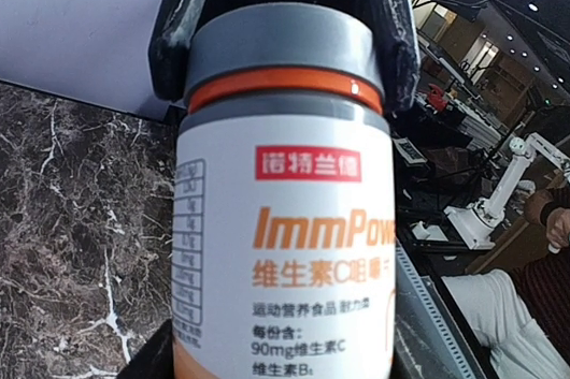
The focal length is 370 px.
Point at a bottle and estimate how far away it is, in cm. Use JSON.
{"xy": [284, 261], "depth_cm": 6.1}
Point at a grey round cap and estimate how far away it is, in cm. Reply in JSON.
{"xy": [276, 33], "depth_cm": 7.1}
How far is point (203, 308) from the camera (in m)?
0.063
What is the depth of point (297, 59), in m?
0.070
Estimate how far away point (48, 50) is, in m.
0.610
